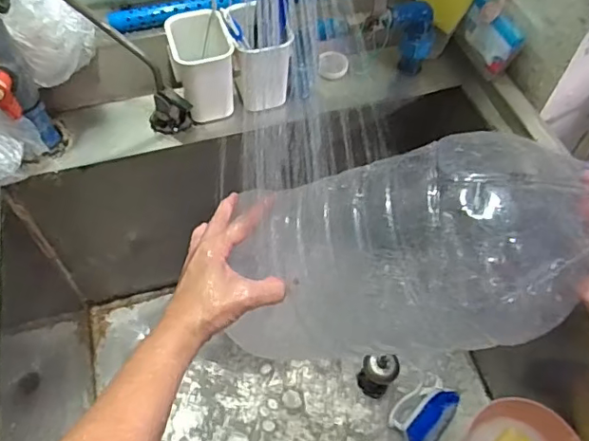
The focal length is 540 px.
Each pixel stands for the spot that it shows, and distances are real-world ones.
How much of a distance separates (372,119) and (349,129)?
0.037 meters

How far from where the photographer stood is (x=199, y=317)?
435 millimetres

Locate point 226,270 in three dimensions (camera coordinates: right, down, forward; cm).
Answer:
(-5.9, 4.2, 46.5)

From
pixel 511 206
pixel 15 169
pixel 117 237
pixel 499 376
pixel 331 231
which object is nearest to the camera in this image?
pixel 511 206

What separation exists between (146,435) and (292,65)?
477 mm

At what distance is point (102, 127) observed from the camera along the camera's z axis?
27.31 inches

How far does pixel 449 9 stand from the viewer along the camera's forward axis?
2.301ft

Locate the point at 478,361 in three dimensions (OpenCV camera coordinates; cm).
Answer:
(30.9, 23.6, 94.4)

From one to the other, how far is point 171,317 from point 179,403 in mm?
521

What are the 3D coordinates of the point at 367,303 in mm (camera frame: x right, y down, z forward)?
(60, 68, 459)

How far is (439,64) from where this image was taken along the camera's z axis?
78.4cm

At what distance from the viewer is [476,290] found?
405 millimetres

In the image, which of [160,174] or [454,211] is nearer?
[454,211]

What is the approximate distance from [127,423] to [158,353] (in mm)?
55

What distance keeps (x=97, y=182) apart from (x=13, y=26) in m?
0.440

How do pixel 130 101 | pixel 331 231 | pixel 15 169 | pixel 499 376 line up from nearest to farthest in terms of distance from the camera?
pixel 331 231 → pixel 15 169 → pixel 130 101 → pixel 499 376

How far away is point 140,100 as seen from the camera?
710 millimetres

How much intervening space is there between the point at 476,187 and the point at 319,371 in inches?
24.19

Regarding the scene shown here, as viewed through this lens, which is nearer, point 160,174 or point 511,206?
point 511,206

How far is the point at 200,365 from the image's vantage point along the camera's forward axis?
93.6 cm

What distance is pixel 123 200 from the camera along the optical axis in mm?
1024

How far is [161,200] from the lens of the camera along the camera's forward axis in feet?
3.465

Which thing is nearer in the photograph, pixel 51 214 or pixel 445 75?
pixel 445 75
